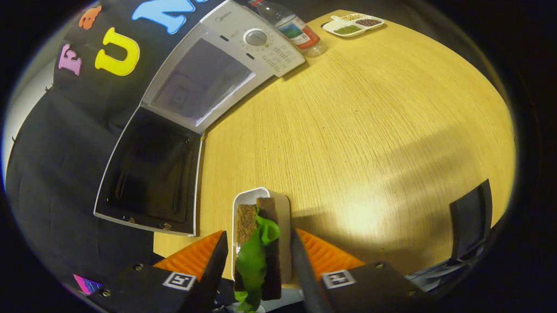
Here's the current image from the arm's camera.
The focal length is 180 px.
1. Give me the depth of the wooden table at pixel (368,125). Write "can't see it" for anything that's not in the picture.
Approximately 20.7 centimeters.
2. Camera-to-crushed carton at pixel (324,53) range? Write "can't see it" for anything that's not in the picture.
can't see it
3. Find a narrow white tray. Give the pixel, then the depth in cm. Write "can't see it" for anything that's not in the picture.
(284,217), 21.1 centimeters
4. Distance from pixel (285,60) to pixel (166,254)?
Approximately 74.8 centimeters.
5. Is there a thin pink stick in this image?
No.
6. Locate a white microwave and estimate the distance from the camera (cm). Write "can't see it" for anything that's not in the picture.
(255,39), 25.1 centimeters
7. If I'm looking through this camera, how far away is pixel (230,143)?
Approximately 39.7 centimeters.
